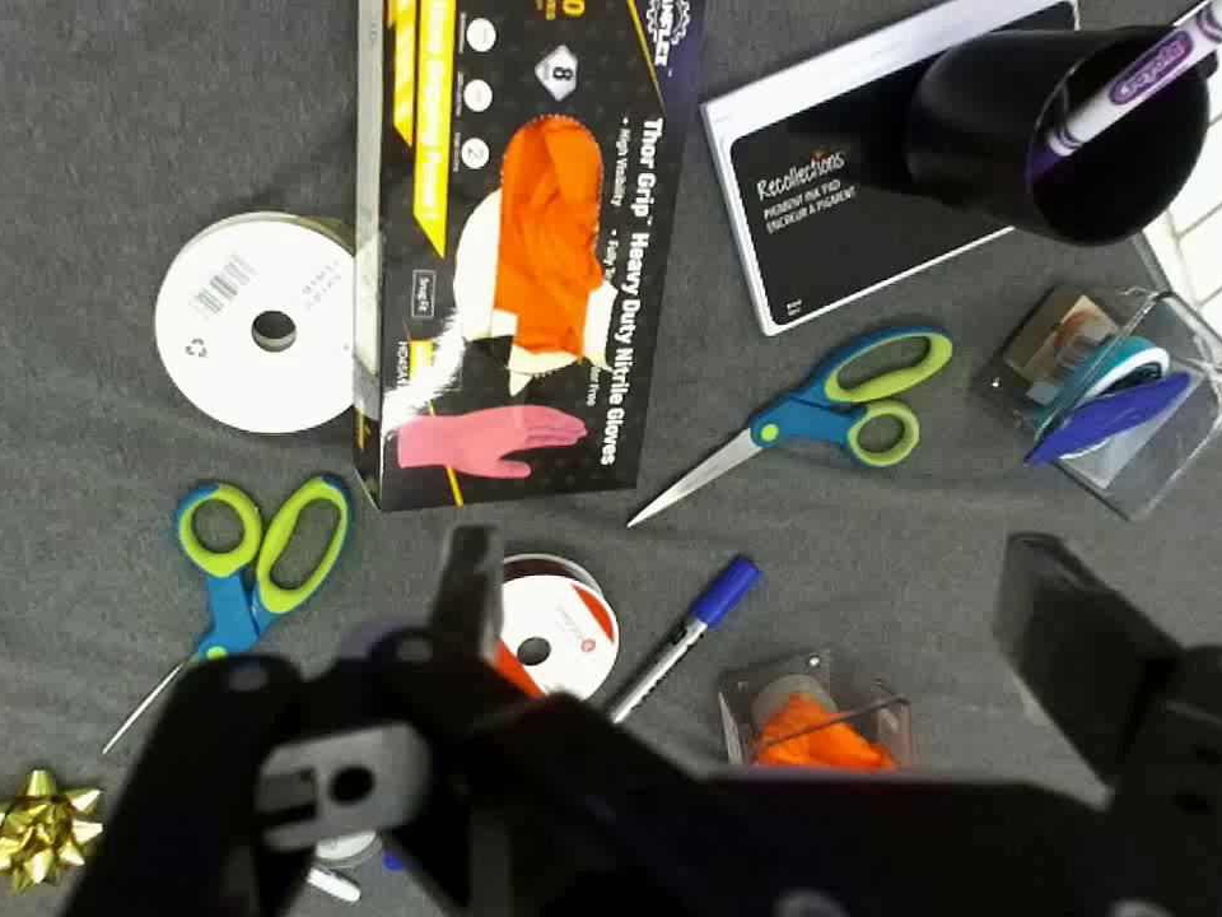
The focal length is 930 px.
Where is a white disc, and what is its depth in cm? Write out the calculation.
Position in the image: (265, 380)
Endpoints: (253, 431), (255, 214)
Size in the image = √((255 - 253)² + (431 - 214)²) = 217 px
Actual size ≈ 10.1 cm
Distance from the camera = focal length × actual size / size in the image = 930 × 10.1 / 217 = 43.3 cm
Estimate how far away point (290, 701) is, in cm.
10.4
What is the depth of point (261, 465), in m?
0.471
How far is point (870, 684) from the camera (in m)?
0.580
